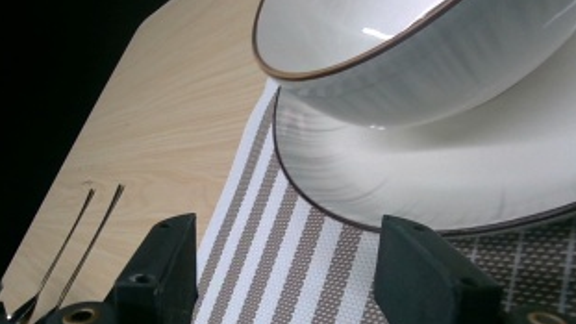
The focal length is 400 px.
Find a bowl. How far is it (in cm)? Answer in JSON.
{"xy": [393, 60], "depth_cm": 9.9}
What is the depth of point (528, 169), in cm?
12.5
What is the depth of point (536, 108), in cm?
13.3
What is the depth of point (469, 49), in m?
0.096
